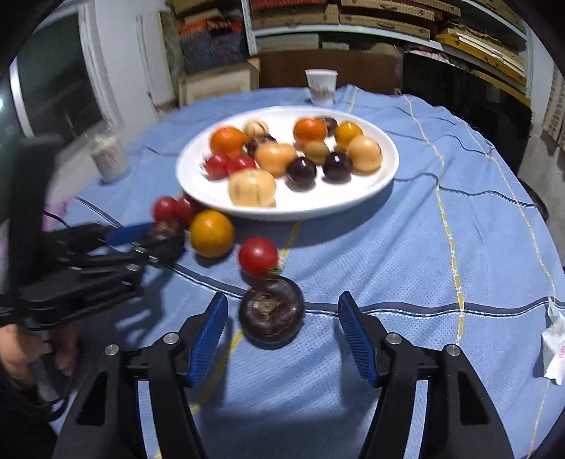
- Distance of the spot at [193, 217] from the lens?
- Around 0.19 m.
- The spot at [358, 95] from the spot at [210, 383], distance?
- Around 0.67 m.
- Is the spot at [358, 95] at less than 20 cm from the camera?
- No.
